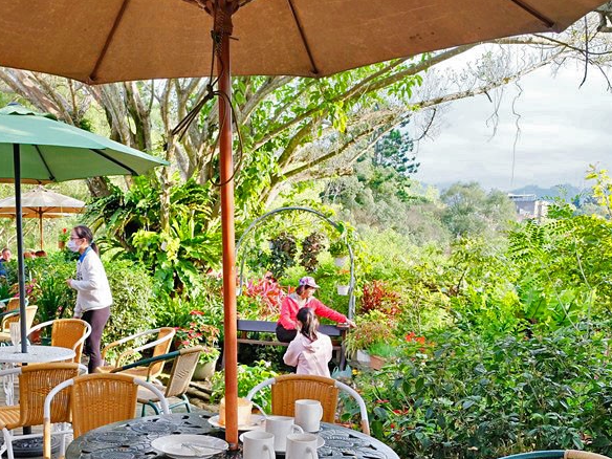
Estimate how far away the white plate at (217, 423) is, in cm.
276.0
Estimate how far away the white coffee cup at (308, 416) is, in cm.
265.4
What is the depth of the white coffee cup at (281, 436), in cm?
241.2
